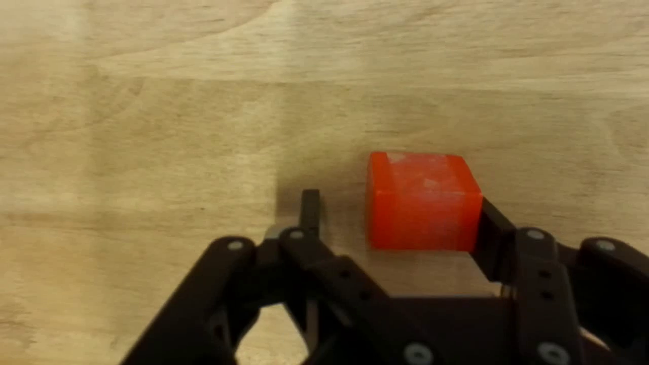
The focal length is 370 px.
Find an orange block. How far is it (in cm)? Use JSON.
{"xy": [424, 203], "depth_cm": 13.6}
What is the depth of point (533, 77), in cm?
15.3
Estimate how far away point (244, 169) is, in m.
0.174
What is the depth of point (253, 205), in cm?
17.9
